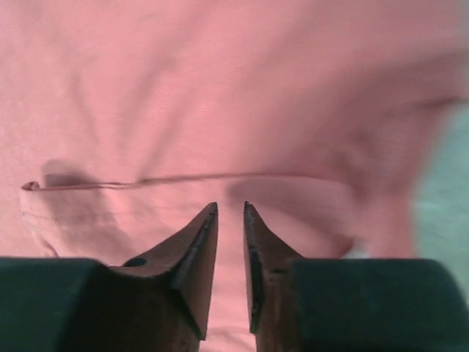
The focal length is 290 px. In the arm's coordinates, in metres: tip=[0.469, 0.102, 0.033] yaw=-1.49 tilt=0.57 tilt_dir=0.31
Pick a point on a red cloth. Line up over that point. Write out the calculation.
Red cloth: pixel (147, 110)
Going straight down, the gripper lands at: (235, 198)
Error right in the picture ~ -0.044 m
Error up in the picture ~ 0.050 m
Picture right, in the arm's axes = (cos(yaw), sin(yaw)) = (cos(-1.49), sin(-1.49)) = (0.081, -0.997)
Picture up, in the arm's axes = (-sin(yaw), cos(yaw)) = (0.997, 0.081)
Move = error right * picture right + error up * picture up = -0.044 * (0.081, -0.997) + 0.050 * (0.997, 0.081) = (0.046, 0.048) m
Target = tip + move = (0.469, 0.102) + (0.046, 0.048) = (0.515, 0.150) m
Distance to move = sqrt(0.046**2 + 0.048**2) = 0.066 m
Already lined up (within 0.02 m)? 0.066 >= 0.02, so no
